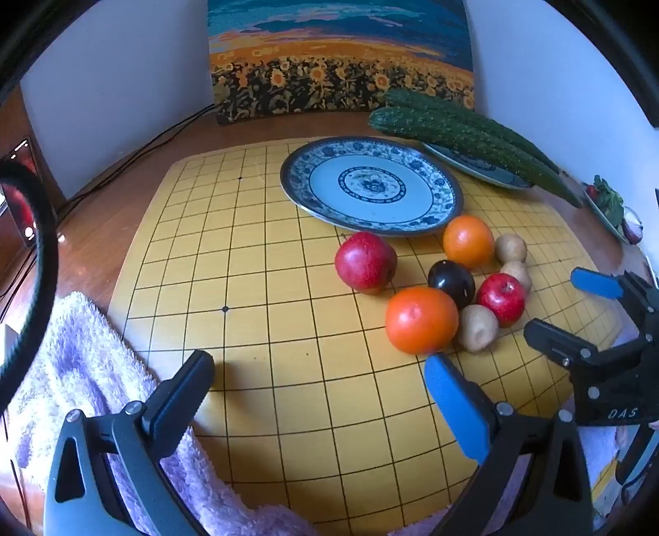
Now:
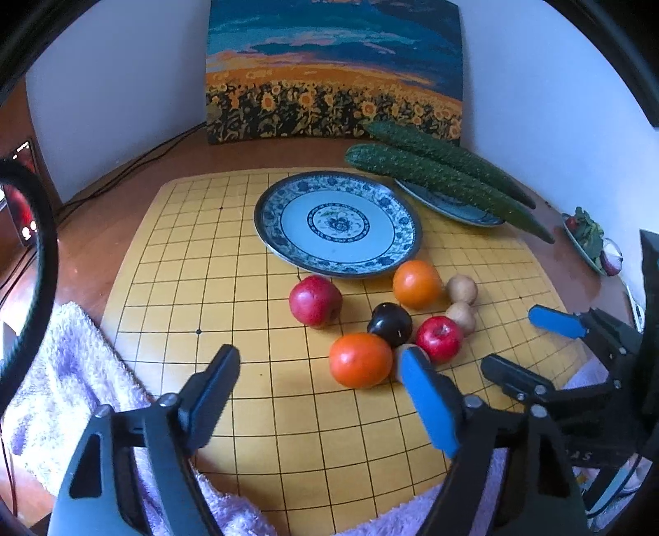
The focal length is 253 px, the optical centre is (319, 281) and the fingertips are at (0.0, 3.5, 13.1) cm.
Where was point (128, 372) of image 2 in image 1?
[138, 362]
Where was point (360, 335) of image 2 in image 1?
[425, 293]
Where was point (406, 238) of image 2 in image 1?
[446, 198]
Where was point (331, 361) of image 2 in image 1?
[391, 328]
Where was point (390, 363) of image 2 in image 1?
[456, 326]
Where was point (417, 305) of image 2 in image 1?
[472, 264]
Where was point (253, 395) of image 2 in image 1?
[299, 379]
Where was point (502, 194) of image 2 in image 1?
[530, 157]
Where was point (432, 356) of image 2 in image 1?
[500, 317]
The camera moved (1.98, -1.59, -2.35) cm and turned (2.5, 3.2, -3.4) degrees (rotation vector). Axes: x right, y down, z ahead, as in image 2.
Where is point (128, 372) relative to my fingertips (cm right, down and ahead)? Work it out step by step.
In image 1: (138, 362)
Lens distortion: too large to triangulate
Estimated depth: about 11.9 cm
Right of the camera: about -12.2 cm
Down from the camera: about 5.8 cm
Offset = (right, down, depth) - fingertips = (-12.2, 5.8, 11.9) - (0.0, 3.5, 13.1) = (-12.2, 2.3, -1.2) cm
Would closing now pinch that exact spot? no
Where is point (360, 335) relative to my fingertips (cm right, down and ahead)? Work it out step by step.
In image 1: (425, 293)
Lens distortion: too large to triangulate
Estimated depth: about 13.1 cm
Right of the camera = (x - centre x) * depth / focal length = (360 - 319) * 13.1 / 253 = 2.1 cm
Down from the camera = (y - centre y) * depth / focal length = (335 - 281) * 13.1 / 253 = 2.8 cm
Offset = (right, down, depth) - fingertips = (2.1, 2.8, 13.1) - (0.0, 3.5, 13.1) = (2.1, -0.7, 0.0) cm
Would closing now pinch that exact spot? maybe
